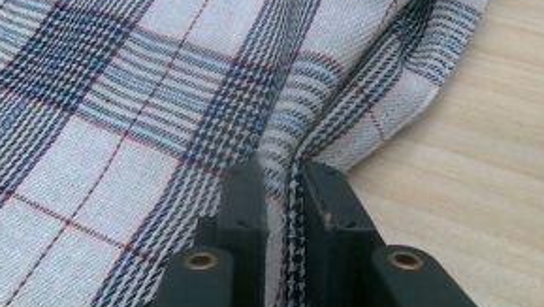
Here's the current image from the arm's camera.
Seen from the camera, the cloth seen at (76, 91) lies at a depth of 110 mm.
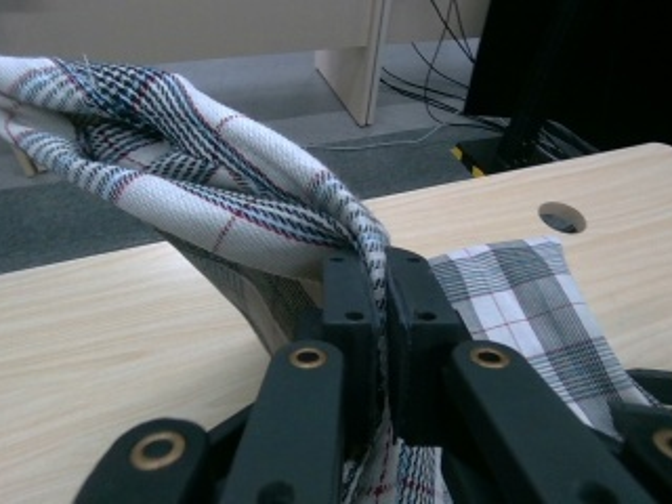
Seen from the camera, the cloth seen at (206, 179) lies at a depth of 137 mm.
